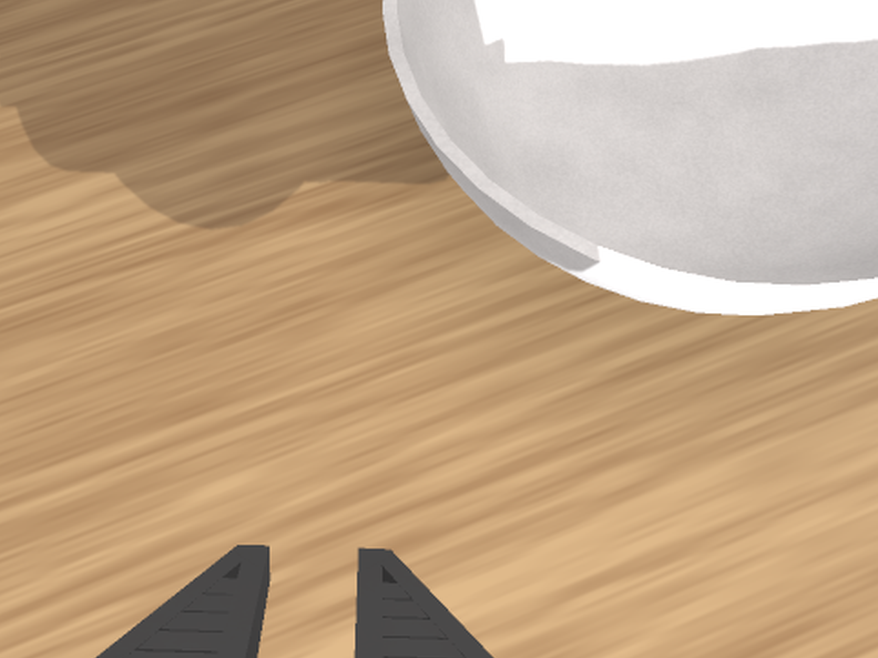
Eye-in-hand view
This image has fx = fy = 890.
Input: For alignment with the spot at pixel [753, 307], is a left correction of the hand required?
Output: No.
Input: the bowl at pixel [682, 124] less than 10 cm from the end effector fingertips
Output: No.
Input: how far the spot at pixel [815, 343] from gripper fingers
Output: 13.9 cm.
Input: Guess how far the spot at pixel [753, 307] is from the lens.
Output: 16.1 cm.
